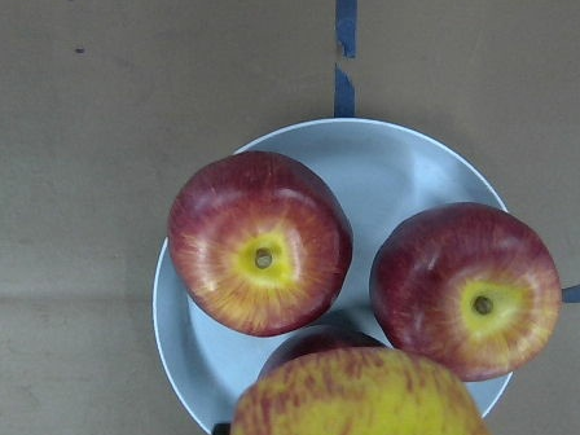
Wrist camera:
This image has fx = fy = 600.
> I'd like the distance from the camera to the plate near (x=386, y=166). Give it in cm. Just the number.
29.1
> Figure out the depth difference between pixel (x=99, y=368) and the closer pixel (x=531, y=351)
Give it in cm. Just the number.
7.0
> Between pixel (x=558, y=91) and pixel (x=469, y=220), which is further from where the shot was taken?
pixel (x=558, y=91)
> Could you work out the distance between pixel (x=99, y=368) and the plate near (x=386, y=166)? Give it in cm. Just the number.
17.9
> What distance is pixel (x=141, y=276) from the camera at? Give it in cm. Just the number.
30.4
